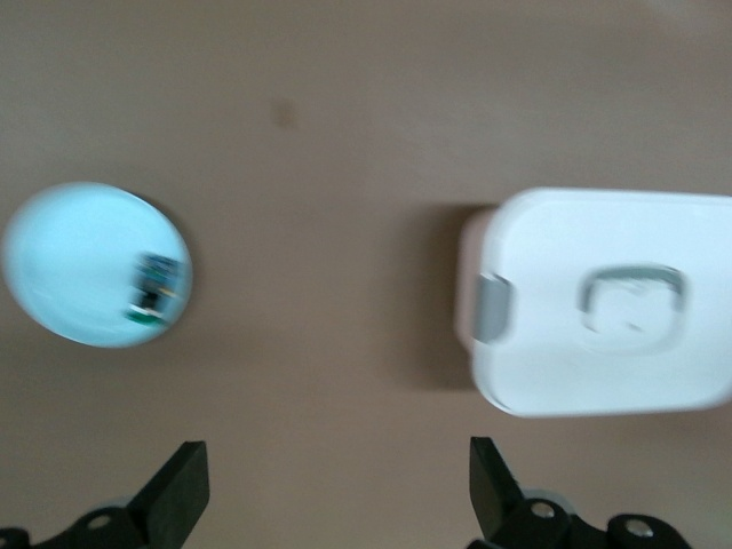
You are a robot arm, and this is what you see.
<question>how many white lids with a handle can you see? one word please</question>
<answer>one</answer>
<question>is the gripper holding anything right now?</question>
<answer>no, the gripper is open and isn't holding or touching anything.</answer>
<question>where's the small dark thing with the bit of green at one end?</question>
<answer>it's on the round light blue plate-like disc.</answer>
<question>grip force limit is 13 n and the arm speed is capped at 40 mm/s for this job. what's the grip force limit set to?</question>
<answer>13 n</answer>
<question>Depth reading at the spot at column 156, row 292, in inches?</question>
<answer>19.8 inches</answer>
